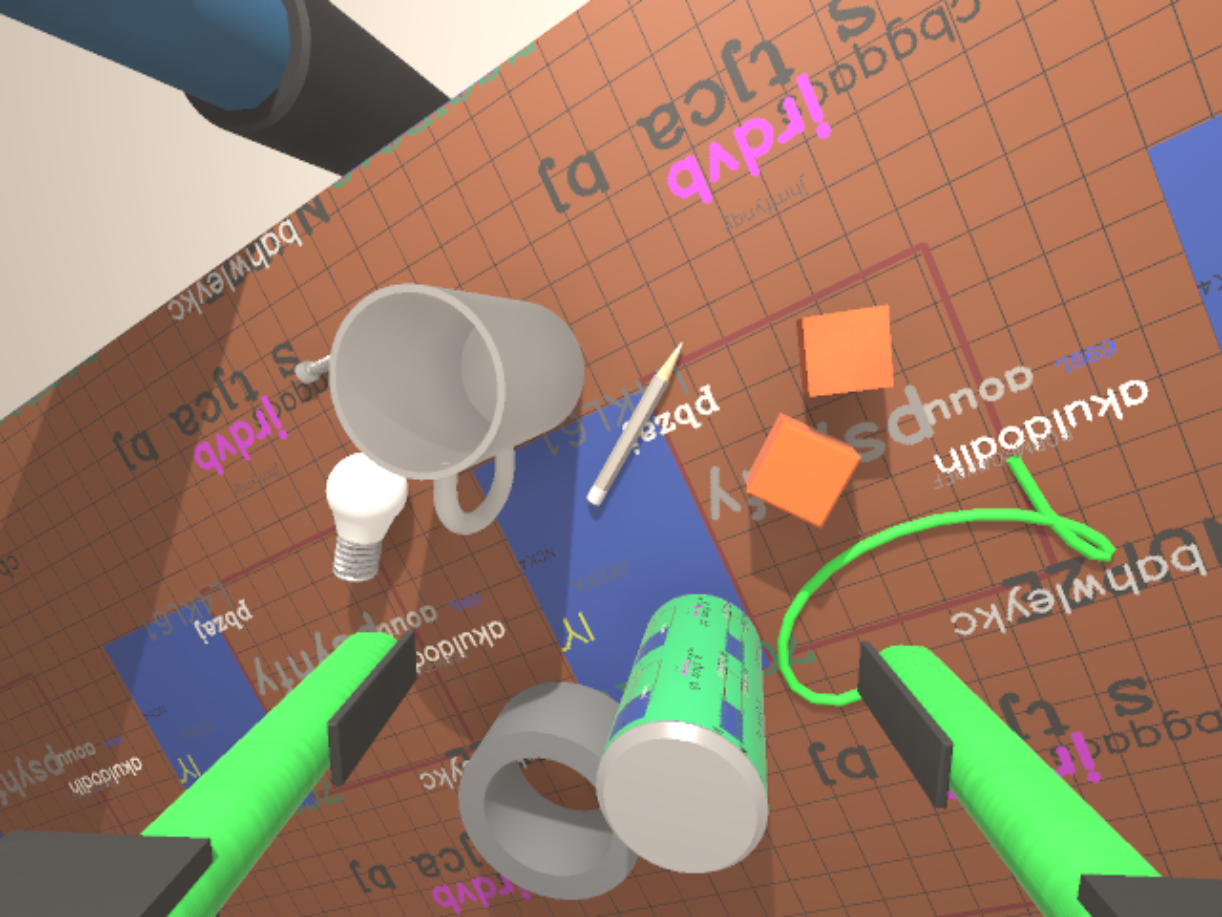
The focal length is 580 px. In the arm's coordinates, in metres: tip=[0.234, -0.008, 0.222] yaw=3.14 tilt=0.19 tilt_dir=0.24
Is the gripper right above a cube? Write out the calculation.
Cube: pixel (800, 470)
Going straight down, the gripper lands at: (704, 460)
Gap right in the picture ≈ 0.047 m
Gap up in the picture ≈ 0.005 m
Picture right, in the arm's axes = (cos(yaw), sin(yaw)) = (cos(3.14), sin(3.14)) = (-1.000, 0.002)
Picture up, in the arm's axes = (-sin(yaw), cos(yaw)) = (-0.002, -1.000)
Move = gap right × picture right + gap up × picture up = 0.047 × (-1.000, 0.002) + 0.005 × (-0.002, -1.000) = (-0.047, -0.005) m
New position = tip + move = (0.234, -0.008) + (-0.047, -0.005) = (0.187, -0.013) m
Length of the move = √((-0.047)² + (-0.005)²) = 0.047 m
Lined up (within 0.02 m)? 0.047 ≥ 0.02, so no
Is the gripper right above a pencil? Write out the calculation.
Pencil: pixel (632, 430)
Going straight down, the gripper lands at: (704, 460)
Gap right in the picture ≈ -0.038 m
Gap up in the picture ≈ 0.016 m
Picture right, in the arm's axes = (cos(yaw), sin(yaw)) = (cos(3.14), sin(3.14)) = (-1.000, 0.002)
Picture up, in the arm's axes = (-sin(yaw), cos(yaw)) = (-0.002, -1.000)
Move = gap right × picture right + gap up × picture up = -0.038 × (-1.000, 0.002) + 0.016 × (-0.002, -1.000) = (0.038, -0.016) m
New position = tip + move = (0.234, -0.008) + (0.038, -0.016) = (0.272, -0.024) m
Length of the move = √(0.038² + (-0.016)²) = 0.041 m
Lined up (within 0.02 m)? 0.041 ≥ 0.02, so no
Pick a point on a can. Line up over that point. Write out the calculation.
Can: pixel (690, 740)
Going straight down, the gripper lands at: (704, 460)
Gap right in the picture ≈ 0.006 m, after correcting for the viewing angle (in raw pixels, the point is left of the landing spot)
Gap up in the picture ≈ -0.080 m
Picture right, in the arm's axes = (cos(yaw), sin(yaw)) = (cos(3.14), sin(3.14)) = (-1.000, 0.002)
Picture up, in the arm's axes = (-sin(yaw), cos(yaw)) = (-0.002, -1.000)
Move = gap right × picture right + gap up × picture up = 0.006 × (-1.000, 0.002) + (-0.080) × (-0.002, -1.000) = (-0.006, 0.080) m
New position = tip + move = (0.234, -0.008) + (-0.006, 0.080) = (0.228, 0.072) m
Length of the move = √((-0.006)² + 0.080²) = 0.080 m
Lined up before moving (within 0.02 m)? 0.080 ≥ 0.02, so no
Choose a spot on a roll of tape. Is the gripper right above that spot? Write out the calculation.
Roll of tape: pixel (527, 818)
Going straight down, the gripper lands at: (704, 460)
Gap right in the picture ≈ -0.100 m
Gap up in the picture ≈ -0.229 m
Picture right, in the arm's axes = (cos(yaw), sin(yaw)) = (cos(3.14), sin(3.14)) = (-1.000, 0.002)
Picture up, in the arm's axes = (-sin(yaw), cos(yaw)) = (-0.002, -1.000)
Move = gap right × picture right + gap up × picture up = -0.100 × (-1.000, 0.002) + (-0.229) × (-0.002, -1.000) = (0.100, 0.229) m
New position = tip + move = (0.234, -0.008) + (0.100, 0.229) = (0.334, 0.221) m
Length of the move = √(0.100² + 0.229²) = 0.250 m
Lined up (within 0.02 m)? 0.250 ≥ 0.02, so no
